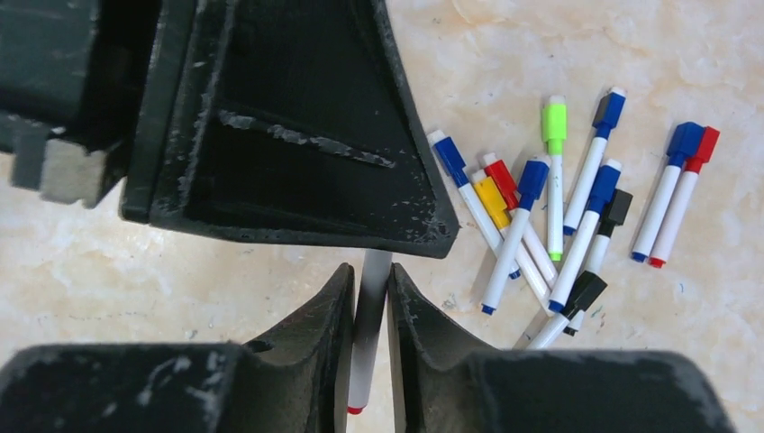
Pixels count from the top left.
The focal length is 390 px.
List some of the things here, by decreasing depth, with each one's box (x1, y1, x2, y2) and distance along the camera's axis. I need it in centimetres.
1. blue marker: [632, 122, 705, 263], 26.7 cm
2. blue marker: [563, 88, 626, 235], 26.7 cm
3. green marker: [542, 96, 567, 262], 26.5 cm
4. blue marker: [549, 160, 622, 312], 26.2 cm
5. yellow marker: [470, 170, 510, 230], 25.7 cm
6. blue marker: [482, 156, 550, 315], 25.2 cm

